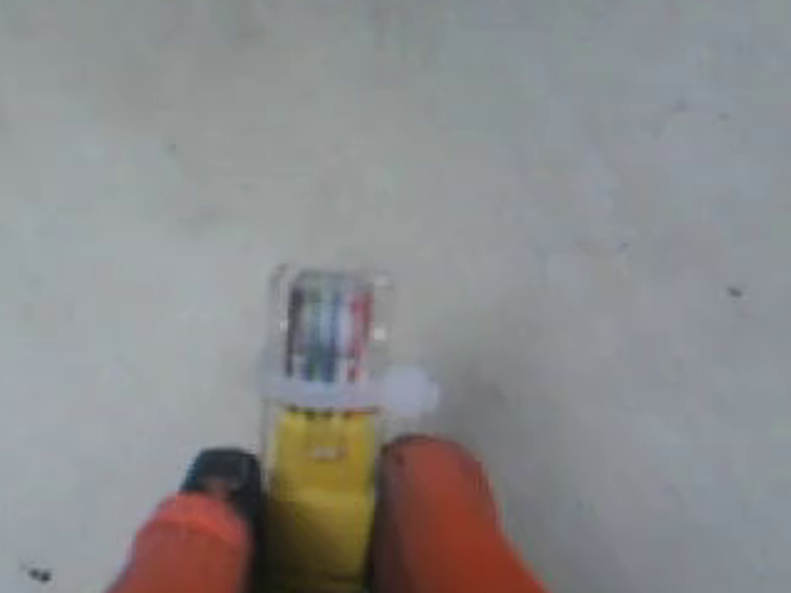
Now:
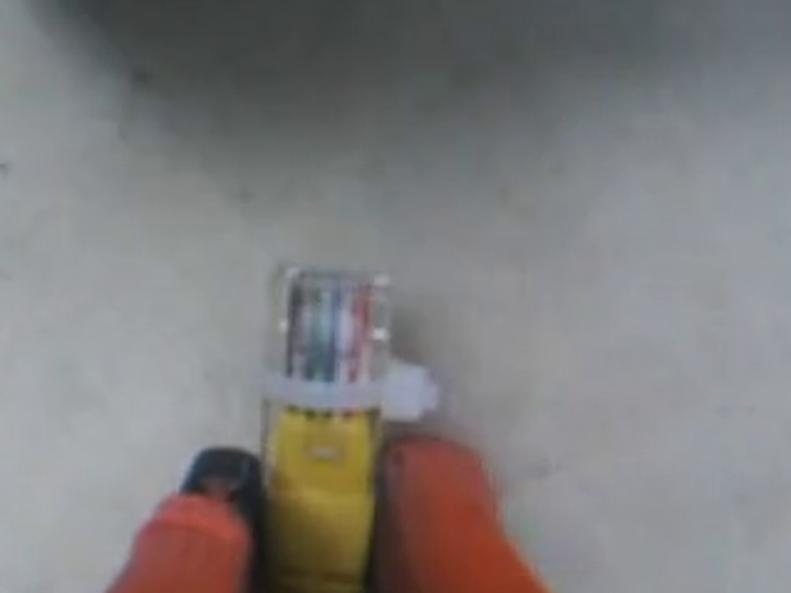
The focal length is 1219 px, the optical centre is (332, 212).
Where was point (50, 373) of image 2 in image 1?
[221, 6]
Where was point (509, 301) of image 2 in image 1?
out of view
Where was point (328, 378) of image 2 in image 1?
moved
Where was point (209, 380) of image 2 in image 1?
[367, 13]
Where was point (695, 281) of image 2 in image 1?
out of view
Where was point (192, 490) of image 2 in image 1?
on the gripper
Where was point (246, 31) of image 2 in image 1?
out of view
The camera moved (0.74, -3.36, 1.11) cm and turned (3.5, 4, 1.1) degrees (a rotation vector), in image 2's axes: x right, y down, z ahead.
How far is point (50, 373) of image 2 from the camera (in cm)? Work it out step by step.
Same point in image 1: (221, 6)
Lens distortion: small
With the camera's turn undone = (221, 6) rotated by (-3.5, -4, -1.1) degrees = (133, 83)
Shift in y = 83 - 373 = -290 px
Pixels from centre = 83 - 212 = -129 px
Depth = (focal length * move down - pixels from centre * move ahead) / shift = (1219 * (-3.36) - (-129) * 1.11) / (-290) = (-4095.84 - (-143.19)) / (-290) = -3952.65 / (-290) = 13.6 cm
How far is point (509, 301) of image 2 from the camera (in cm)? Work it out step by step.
Same point in image 1: out of view, so can't triangulate
Depth by eye ~ 13.2 cm
